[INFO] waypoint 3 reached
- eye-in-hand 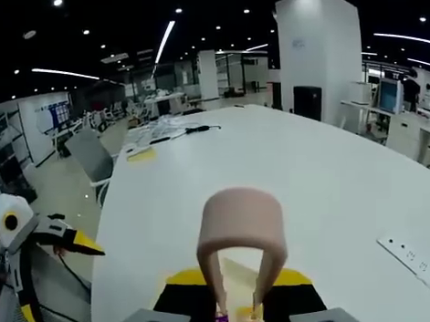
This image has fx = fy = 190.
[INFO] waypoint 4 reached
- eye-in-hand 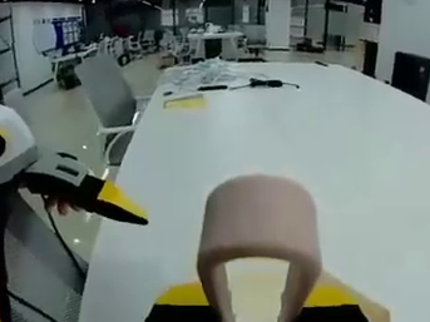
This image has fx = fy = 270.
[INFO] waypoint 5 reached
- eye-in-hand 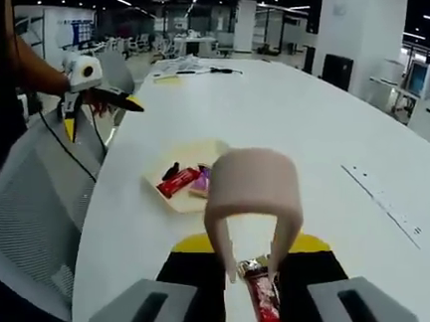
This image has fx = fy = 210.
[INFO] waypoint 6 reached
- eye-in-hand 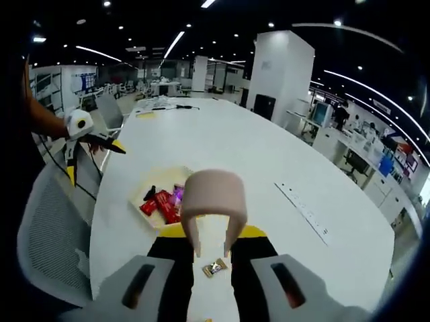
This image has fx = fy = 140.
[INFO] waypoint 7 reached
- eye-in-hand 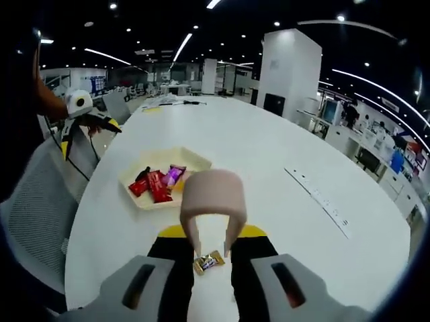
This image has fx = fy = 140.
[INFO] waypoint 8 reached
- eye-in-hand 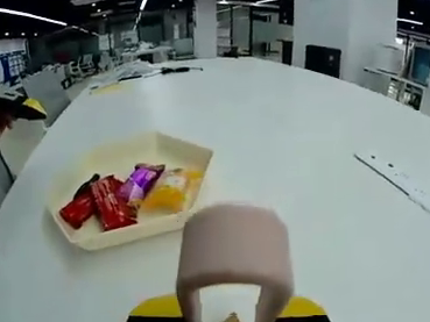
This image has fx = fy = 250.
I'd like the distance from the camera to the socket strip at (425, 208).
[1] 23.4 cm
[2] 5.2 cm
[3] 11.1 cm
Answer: 1
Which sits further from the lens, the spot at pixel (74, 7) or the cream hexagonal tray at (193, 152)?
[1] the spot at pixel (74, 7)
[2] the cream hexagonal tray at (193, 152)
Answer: 1
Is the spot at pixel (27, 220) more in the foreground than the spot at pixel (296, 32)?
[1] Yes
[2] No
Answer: 1
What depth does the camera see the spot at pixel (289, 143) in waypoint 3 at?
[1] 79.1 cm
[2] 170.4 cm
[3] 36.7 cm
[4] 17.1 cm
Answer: 1
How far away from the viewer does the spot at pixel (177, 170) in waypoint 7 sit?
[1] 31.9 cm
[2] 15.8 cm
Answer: 1
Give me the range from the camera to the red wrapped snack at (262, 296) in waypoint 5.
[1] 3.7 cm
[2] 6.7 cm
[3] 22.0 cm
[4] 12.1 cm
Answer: 3
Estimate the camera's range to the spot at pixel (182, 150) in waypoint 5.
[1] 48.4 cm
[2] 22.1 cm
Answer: 1
